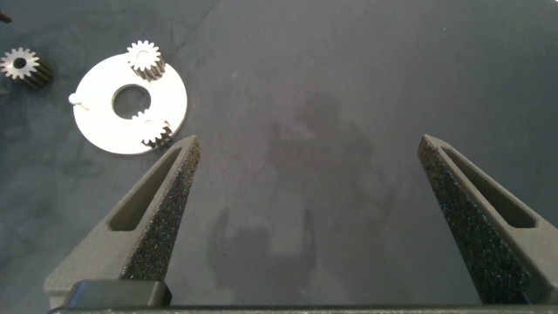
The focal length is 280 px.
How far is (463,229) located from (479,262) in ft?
0.036

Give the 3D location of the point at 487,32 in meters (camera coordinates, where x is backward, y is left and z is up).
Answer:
(-0.454, -0.331, 0.202)

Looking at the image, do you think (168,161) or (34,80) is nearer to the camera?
(168,161)

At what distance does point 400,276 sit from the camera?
0.355m

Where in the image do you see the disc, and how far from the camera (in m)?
(96, 126), 0.351 m

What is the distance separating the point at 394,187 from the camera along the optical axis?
380mm

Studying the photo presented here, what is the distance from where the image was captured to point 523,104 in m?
0.430

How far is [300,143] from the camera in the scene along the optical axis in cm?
38.0

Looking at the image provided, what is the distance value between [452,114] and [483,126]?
0.049 metres

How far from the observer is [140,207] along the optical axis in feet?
0.287

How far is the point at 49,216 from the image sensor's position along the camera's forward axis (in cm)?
33.0

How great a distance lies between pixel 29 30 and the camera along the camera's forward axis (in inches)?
14.83

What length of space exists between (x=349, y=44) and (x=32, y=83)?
1.396 feet

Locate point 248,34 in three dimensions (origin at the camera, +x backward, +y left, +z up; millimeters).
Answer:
(-408, 50, 178)

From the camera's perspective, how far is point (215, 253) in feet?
1.114

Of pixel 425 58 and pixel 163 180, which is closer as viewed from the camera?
pixel 163 180

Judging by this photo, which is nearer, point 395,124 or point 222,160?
point 222,160
